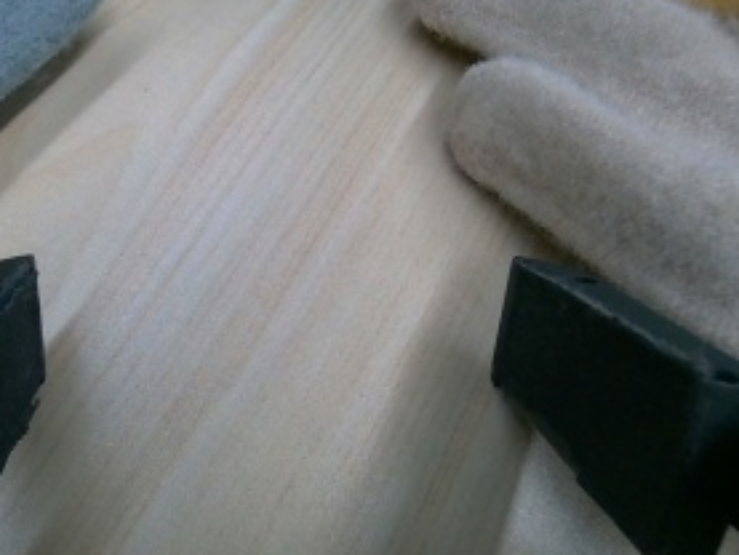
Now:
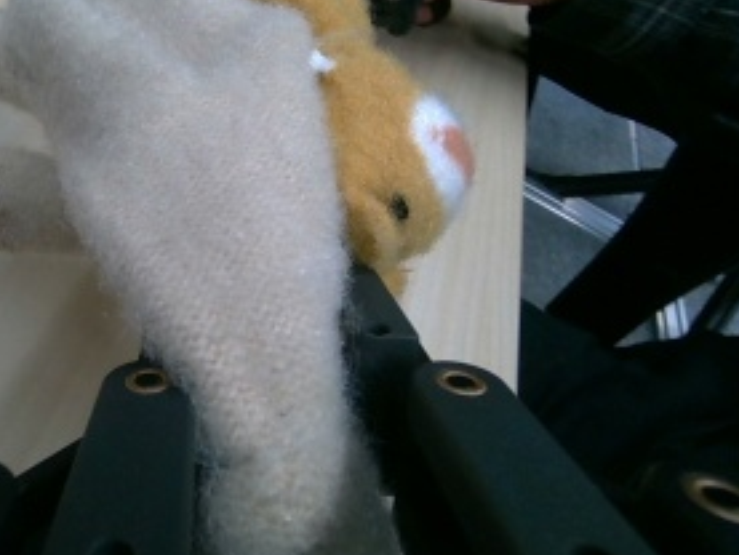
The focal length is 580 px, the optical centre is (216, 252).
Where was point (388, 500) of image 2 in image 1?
out of view
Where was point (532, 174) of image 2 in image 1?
out of view
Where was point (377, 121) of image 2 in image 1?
out of view
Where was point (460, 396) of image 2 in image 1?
on the gripper
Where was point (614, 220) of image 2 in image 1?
out of view
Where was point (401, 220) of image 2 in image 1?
out of view
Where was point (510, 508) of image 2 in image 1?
on the gripper
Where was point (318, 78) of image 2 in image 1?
out of view
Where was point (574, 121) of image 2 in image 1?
out of view
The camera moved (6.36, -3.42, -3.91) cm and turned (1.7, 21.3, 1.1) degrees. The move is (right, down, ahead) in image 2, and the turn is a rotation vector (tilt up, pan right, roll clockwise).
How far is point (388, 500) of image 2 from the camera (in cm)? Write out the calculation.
In image 1: out of view, so can't triangulate
Depth ~ 8.1 cm
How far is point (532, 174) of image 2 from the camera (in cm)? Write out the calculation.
In image 1: out of view, so can't triangulate
Depth ~ 149.4 cm
